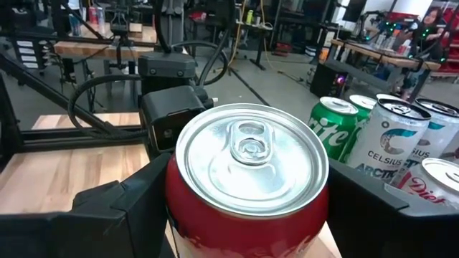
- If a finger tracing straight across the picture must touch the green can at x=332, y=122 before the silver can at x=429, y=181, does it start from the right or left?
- Left.
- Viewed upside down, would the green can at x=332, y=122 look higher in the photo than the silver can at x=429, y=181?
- No.
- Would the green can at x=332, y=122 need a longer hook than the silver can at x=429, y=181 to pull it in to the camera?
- Yes.
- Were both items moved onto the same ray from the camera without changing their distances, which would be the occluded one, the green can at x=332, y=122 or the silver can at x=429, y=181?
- The green can.
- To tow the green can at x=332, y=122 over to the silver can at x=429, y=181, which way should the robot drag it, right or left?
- Right.
